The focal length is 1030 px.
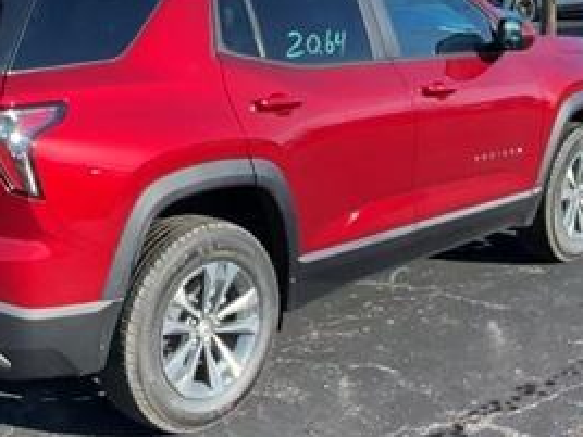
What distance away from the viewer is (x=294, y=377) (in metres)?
4.34

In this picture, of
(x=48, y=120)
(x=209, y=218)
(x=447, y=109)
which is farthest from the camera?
(x=447, y=109)

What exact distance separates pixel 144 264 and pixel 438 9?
216 centimetres

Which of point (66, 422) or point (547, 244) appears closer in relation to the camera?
point (66, 422)

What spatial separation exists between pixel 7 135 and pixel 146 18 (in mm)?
761

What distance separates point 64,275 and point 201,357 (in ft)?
2.48

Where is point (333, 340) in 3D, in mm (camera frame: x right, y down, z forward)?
(191, 555, 4737)

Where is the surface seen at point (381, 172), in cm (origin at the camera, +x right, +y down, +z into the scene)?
(38, -20, 443)

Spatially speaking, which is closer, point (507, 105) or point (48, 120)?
point (48, 120)

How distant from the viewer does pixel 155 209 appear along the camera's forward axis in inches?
137

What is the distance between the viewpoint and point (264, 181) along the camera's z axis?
12.6 feet

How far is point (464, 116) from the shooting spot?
15.9 ft

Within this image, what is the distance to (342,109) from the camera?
4180 mm

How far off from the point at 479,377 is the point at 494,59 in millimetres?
1641

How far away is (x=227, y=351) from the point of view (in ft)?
12.8

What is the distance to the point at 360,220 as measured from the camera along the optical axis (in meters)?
4.37

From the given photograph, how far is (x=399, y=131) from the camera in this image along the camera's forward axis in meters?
4.47

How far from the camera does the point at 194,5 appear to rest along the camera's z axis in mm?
3742

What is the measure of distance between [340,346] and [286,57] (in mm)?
1376

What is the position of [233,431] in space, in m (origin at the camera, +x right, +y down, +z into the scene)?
(-0.22, 0.79, 3.85)

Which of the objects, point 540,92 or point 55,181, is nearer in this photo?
point 55,181

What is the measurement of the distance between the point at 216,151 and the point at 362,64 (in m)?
1.00

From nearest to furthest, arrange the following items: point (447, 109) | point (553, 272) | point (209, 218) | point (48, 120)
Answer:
point (48, 120)
point (209, 218)
point (447, 109)
point (553, 272)
